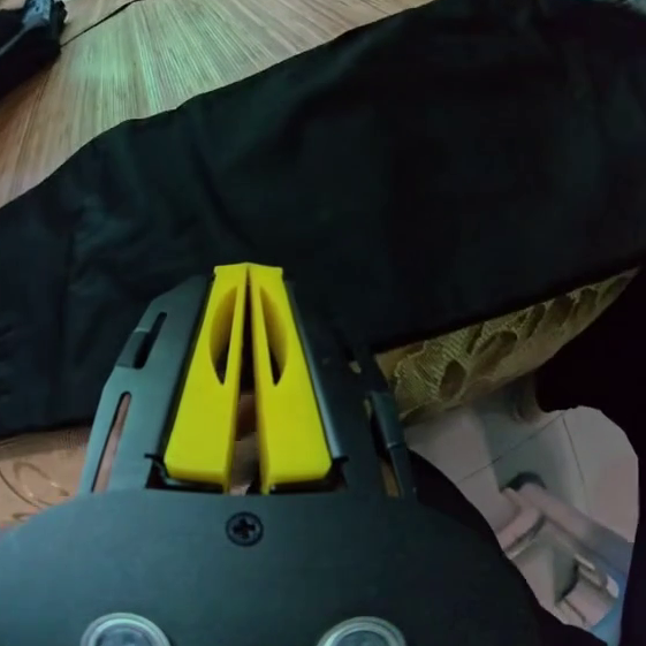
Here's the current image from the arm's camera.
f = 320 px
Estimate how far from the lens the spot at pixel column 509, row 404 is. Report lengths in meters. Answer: 0.83 meters or so.
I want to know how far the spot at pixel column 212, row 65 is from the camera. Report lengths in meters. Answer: Depth: 0.30 meters.
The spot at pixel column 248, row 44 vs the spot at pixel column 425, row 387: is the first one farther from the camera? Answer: Yep
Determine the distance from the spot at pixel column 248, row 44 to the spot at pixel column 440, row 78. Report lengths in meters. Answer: It's about 0.25 meters.
